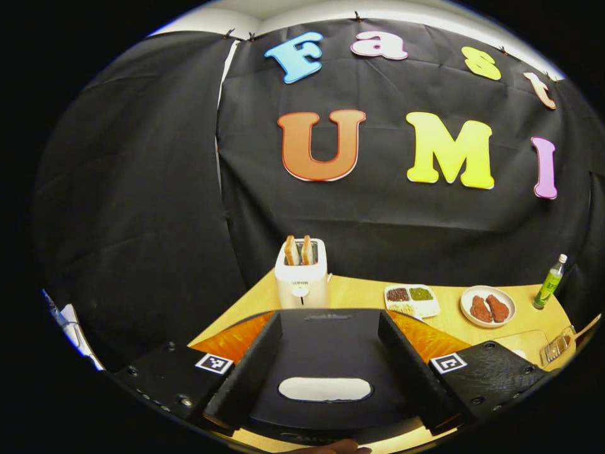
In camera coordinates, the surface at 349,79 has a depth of 51.5 cm.
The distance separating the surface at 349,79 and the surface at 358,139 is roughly 28.7 cm.
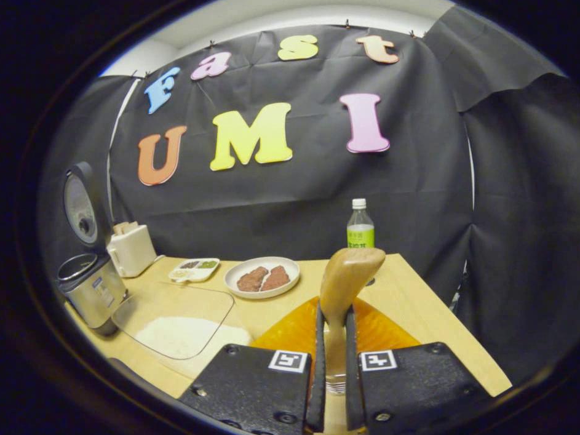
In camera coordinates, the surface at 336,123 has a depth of 64.9 cm.
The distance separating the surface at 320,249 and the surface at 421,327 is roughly 53.9 cm.
